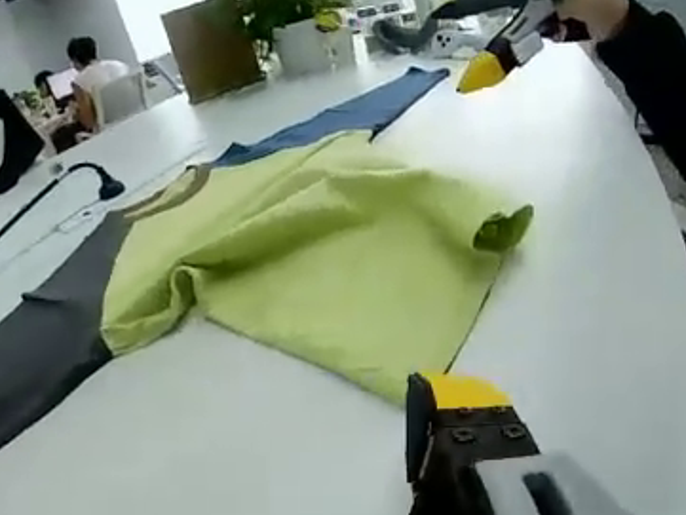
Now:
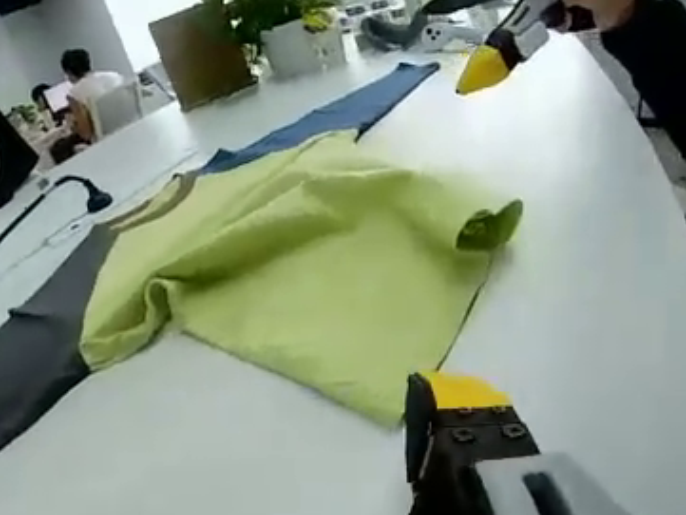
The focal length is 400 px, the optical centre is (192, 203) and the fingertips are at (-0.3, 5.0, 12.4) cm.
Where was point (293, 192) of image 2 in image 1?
[315, 188]
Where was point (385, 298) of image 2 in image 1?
[404, 292]
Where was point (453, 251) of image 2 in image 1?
[469, 251]
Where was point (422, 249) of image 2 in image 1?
[439, 245]
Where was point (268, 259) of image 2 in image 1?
[290, 250]
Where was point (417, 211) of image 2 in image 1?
[435, 210]
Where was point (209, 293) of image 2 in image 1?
[231, 282]
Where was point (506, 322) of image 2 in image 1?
[514, 321]
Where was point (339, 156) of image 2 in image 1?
[355, 155]
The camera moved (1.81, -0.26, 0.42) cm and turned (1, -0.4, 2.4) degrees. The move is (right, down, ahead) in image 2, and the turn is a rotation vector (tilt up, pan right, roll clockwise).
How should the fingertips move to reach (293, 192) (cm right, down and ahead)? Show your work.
Match in image 1: (315, 188)
Lens distortion: too large to triangulate
Depth ~ 25.8 cm
Right of the camera ~ 6.7 cm
Down from the camera ~ -0.7 cm
From the fingertips = (right, down, depth) - fingertips = (6.7, -0.7, 25.8) - (-0.3, 5.0, 12.4) = (7.0, -5.7, 13.4) cm
Would closing now pinch that exact spot? no
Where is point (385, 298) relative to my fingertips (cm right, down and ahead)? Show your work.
Match in image 1: (404, 292)
Lens distortion: too large to triangulate
Depth ~ 18.0 cm
Right of the camera ~ 9.7 cm
Down from the camera ~ 4.8 cm
From the fingertips = (right, down, depth) - fingertips = (9.7, 4.8, 18.0) - (-0.3, 5.0, 12.4) = (10.0, -0.2, 5.6) cm
Would closing now pinch that exact spot? no
